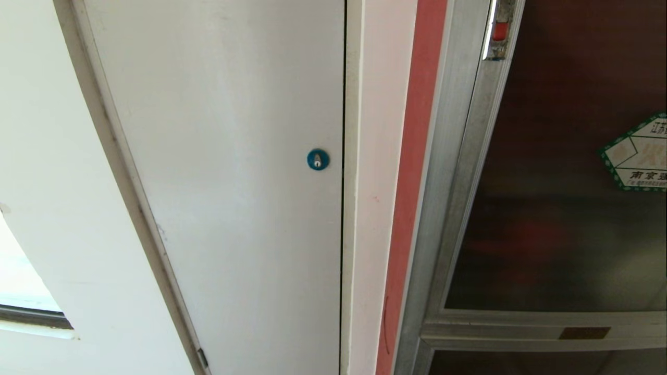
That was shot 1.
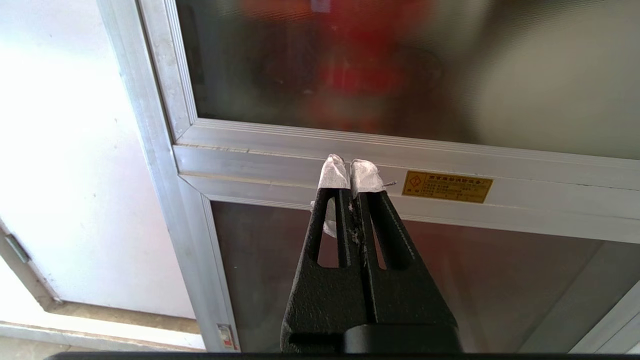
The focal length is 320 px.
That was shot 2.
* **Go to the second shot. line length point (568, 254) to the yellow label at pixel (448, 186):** 191 mm.
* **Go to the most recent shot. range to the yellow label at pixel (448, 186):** 353 mm.
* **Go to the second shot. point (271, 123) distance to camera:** 342 mm.
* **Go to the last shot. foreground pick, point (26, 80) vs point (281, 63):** Point (281, 63).
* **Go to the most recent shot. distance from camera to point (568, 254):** 390 mm.
